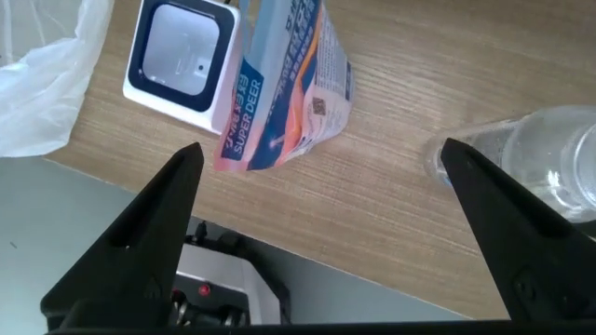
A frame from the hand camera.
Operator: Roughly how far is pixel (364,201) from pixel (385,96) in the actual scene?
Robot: 11.0 cm
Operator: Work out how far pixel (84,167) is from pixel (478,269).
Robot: 44.3 cm
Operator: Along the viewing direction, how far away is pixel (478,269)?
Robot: 30.5 cm
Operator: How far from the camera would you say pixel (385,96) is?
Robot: 31.1 cm
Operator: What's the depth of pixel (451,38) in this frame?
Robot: 30.2 cm
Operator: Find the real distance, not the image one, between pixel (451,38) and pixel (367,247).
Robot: 22.8 cm
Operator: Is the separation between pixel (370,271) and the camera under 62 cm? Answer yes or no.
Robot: Yes
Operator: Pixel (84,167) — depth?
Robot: 34.7 cm
